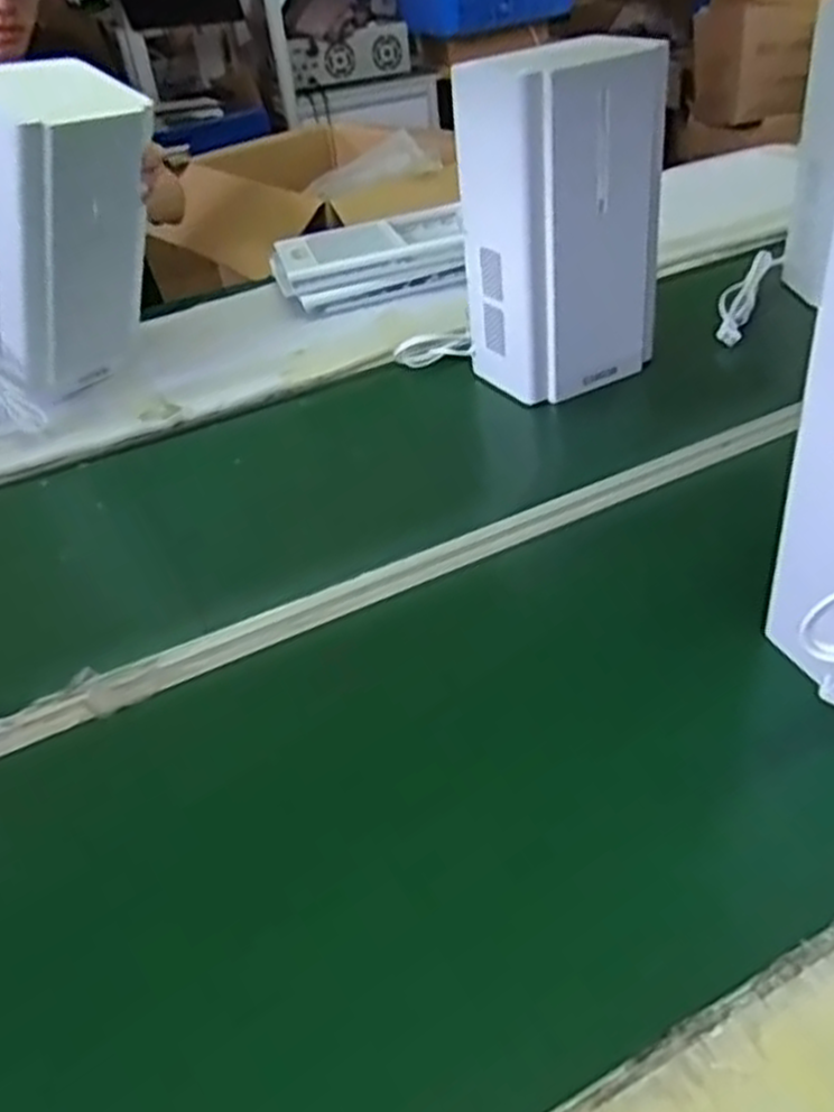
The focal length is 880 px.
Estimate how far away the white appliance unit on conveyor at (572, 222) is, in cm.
99.0
